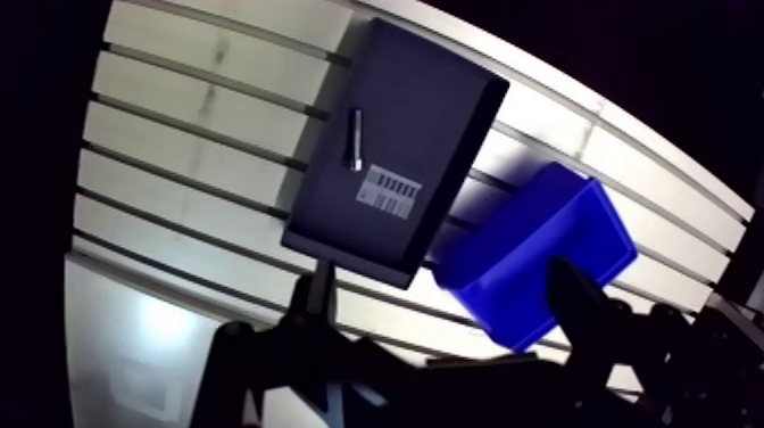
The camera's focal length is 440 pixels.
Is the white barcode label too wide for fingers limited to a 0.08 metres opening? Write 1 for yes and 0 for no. 0
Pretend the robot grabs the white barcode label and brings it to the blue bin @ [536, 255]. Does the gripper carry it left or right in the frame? right
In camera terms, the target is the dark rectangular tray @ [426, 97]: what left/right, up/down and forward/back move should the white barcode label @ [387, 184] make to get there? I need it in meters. 0.033 to the right, 0.074 up and 0.027 back
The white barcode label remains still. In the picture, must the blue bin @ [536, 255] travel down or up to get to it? up
